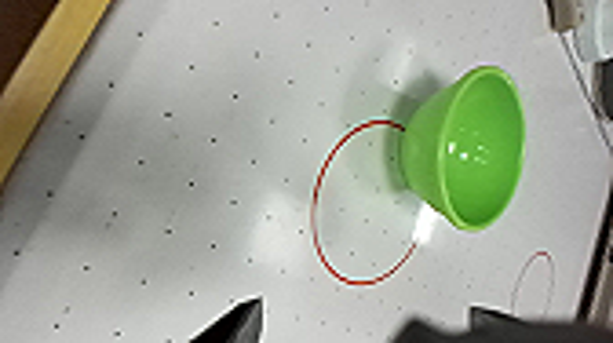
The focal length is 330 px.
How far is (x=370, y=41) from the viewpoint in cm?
23.0

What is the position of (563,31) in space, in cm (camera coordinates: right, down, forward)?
(29.7, -16.3, 38.2)

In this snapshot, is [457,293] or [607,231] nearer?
[457,293]

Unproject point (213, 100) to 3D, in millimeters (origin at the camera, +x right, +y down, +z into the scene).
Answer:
(-49, -37, 174)

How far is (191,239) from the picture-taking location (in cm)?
17.6

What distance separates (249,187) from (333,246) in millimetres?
79

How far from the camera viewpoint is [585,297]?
22.02 inches

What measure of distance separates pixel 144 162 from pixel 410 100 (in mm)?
197

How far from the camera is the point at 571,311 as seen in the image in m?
0.534

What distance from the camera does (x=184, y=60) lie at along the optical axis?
16.4cm

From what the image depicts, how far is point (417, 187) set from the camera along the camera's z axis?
232 mm

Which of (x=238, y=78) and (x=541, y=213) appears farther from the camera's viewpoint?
(x=541, y=213)

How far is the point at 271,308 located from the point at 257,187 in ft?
0.258

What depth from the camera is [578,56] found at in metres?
0.443

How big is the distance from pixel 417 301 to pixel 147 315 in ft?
0.737

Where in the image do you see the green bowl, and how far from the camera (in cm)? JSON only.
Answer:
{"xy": [465, 147], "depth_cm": 27.4}

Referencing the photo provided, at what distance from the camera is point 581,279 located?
1.774 ft

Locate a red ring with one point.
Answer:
(359, 202)

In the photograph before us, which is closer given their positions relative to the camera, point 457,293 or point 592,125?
point 457,293
